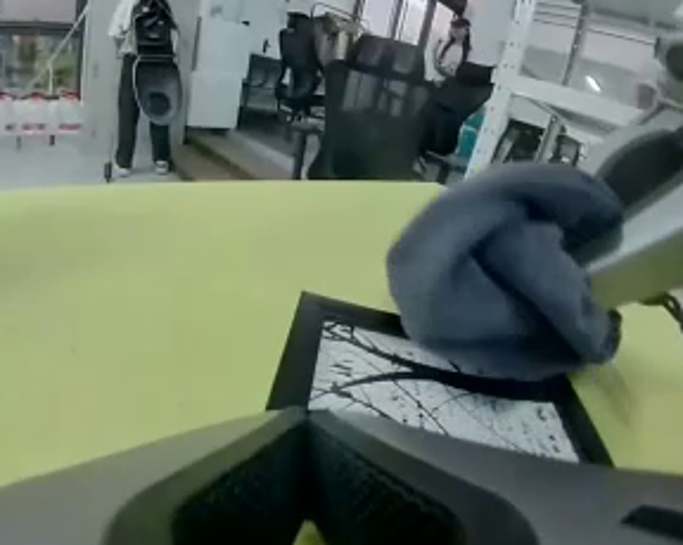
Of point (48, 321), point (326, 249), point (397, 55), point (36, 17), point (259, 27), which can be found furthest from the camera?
point (259, 27)

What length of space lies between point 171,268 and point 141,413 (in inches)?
3.98

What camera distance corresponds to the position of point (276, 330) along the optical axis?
0.183 meters

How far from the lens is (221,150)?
2.898 metres

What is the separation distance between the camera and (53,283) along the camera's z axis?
0.154 meters

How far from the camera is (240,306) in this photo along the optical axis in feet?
0.622

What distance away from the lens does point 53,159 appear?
226.1 centimetres

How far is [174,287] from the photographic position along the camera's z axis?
18.5 centimetres

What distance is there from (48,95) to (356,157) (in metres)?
3.063

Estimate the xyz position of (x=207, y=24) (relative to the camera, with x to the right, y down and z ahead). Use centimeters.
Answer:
(-115.0, -220.8, 260.2)

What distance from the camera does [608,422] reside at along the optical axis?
7.47 inches

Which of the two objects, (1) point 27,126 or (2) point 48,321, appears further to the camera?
(1) point 27,126

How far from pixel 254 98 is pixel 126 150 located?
181.1 centimetres

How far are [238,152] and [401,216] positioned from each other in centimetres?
286.1

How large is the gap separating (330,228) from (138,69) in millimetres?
2493

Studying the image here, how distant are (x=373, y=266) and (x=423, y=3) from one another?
21.289 ft

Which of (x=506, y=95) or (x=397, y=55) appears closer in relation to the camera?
(x=506, y=95)

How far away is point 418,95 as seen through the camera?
1.501 metres

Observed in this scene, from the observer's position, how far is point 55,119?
92.60 inches

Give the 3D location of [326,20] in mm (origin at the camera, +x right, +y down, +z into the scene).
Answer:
(-120, -3097, 3791)

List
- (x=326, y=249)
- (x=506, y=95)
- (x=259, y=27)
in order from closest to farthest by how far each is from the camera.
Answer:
(x=326, y=249) → (x=506, y=95) → (x=259, y=27)

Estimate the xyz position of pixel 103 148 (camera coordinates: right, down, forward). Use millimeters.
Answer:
(-2083, -1080, 2612)

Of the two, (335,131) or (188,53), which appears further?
(188,53)
